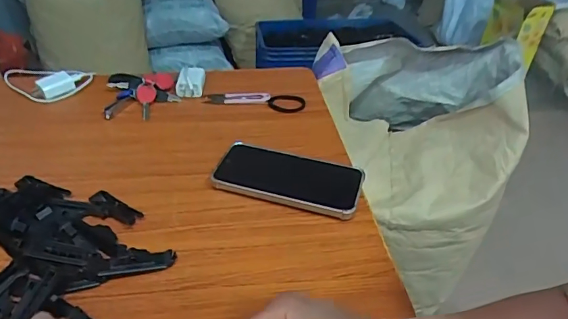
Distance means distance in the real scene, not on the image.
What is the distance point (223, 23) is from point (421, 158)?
1.392 m

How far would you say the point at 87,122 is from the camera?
0.611 m

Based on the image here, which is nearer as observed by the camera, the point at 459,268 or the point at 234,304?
the point at 234,304

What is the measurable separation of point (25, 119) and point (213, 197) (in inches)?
12.64

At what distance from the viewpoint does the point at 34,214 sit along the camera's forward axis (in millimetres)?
435

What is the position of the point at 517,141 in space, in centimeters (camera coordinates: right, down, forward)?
(35.5, -2.8, 70.4)

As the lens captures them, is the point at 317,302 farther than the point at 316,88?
No

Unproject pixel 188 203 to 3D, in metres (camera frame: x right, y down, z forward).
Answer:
(-0.108, 0.050, 0.495)

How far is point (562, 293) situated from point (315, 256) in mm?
207

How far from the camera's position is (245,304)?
1.290 ft

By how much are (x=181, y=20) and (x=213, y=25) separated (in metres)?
0.146

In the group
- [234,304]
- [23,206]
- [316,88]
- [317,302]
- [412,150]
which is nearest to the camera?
[317,302]

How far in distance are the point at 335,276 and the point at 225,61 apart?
1.775m

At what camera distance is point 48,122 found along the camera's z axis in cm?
61.1

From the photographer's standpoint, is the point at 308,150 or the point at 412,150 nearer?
the point at 308,150

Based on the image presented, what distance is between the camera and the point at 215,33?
1.988m

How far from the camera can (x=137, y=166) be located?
544 millimetres

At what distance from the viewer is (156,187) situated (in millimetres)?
513

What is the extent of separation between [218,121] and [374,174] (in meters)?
0.301

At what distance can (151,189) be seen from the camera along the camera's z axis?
50.9 centimetres

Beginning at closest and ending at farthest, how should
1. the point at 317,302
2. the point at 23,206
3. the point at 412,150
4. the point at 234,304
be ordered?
1. the point at 317,302
2. the point at 234,304
3. the point at 23,206
4. the point at 412,150

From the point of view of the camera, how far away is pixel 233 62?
210.3 centimetres

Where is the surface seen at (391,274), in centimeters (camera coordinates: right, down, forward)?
(10.1, 10.9, 42.7)
